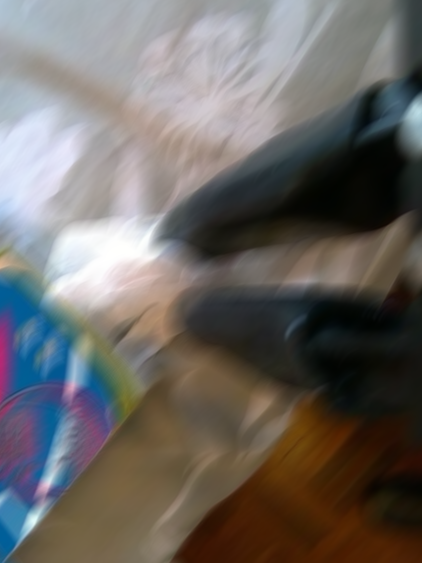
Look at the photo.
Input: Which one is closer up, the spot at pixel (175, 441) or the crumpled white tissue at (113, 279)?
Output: The crumpled white tissue at (113, 279)
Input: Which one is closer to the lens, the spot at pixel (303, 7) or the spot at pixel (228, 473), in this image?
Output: The spot at pixel (303, 7)
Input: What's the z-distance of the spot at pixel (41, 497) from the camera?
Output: 123 mm
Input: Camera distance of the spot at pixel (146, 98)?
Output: 127 mm
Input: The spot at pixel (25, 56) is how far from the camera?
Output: 133 mm
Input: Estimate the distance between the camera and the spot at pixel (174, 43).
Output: 125 mm
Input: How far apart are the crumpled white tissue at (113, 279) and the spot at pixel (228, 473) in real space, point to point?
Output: 101 mm
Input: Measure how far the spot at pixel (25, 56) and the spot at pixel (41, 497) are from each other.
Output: 161 mm
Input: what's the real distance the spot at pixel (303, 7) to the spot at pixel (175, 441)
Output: 160 mm
